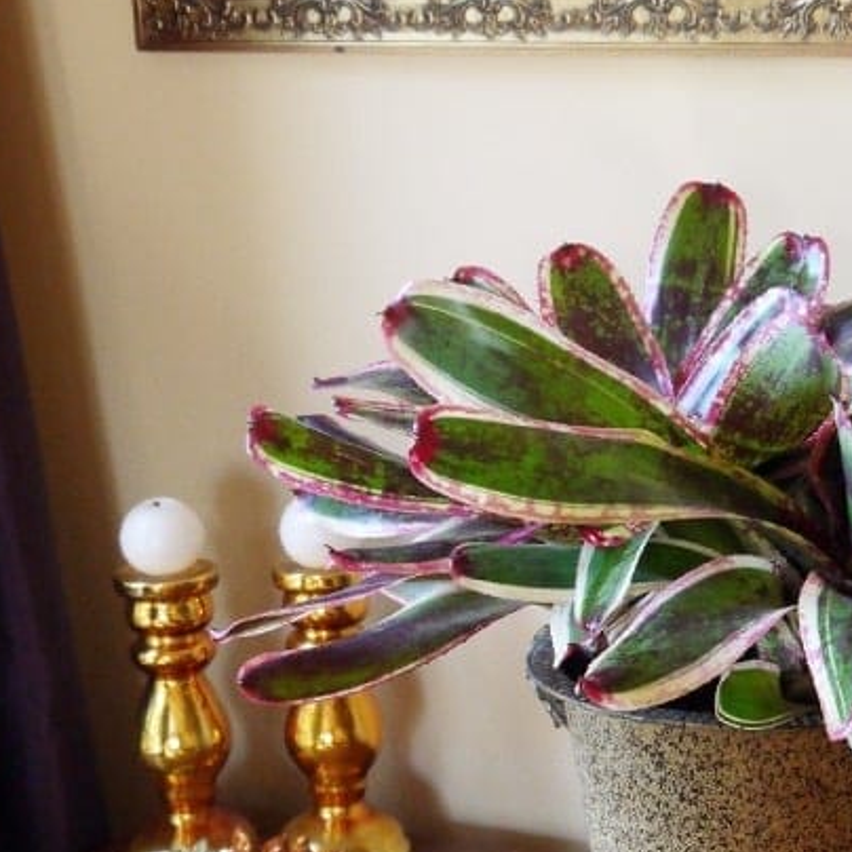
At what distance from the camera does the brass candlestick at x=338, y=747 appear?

around 1.8 meters

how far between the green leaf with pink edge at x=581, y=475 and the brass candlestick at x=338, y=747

around 0.6 meters

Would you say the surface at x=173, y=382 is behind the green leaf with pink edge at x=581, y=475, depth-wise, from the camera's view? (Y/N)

Y

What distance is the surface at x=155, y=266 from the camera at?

around 1.9 meters

